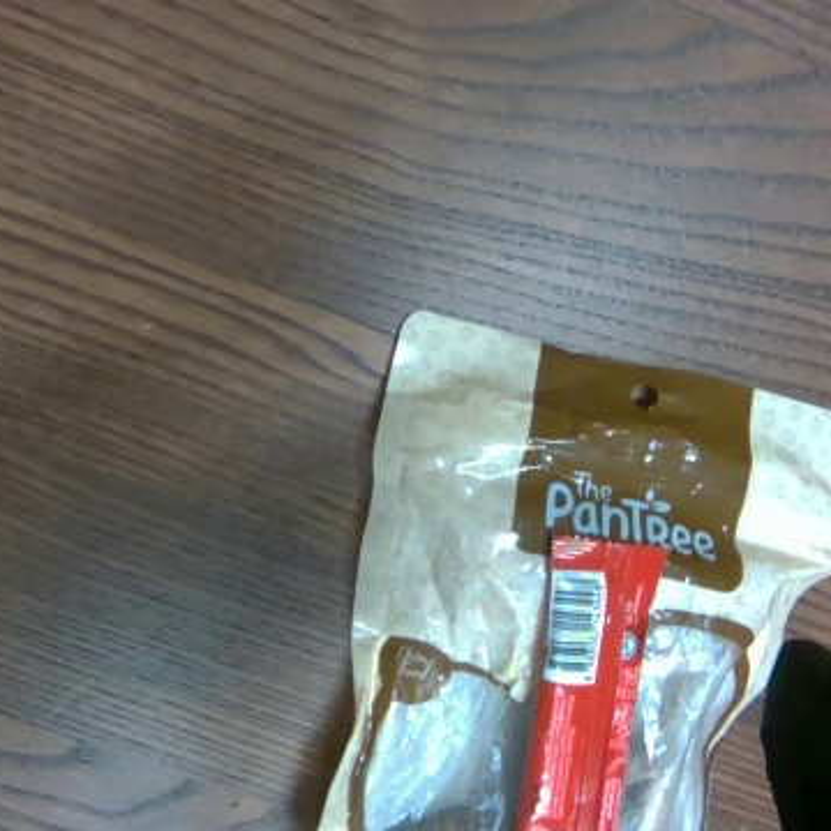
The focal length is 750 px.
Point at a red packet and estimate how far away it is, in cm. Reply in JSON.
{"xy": [601, 573], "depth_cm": 21.3}
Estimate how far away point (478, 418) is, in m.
0.22
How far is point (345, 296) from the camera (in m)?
0.23
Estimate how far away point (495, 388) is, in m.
0.23
